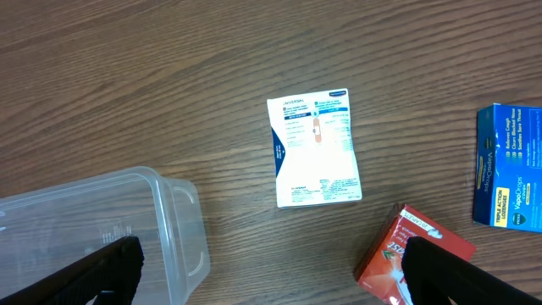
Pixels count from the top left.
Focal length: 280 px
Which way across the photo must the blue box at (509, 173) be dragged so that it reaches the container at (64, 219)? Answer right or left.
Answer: left
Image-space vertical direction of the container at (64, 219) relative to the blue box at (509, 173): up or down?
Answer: down
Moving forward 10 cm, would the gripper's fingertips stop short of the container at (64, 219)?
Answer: Yep
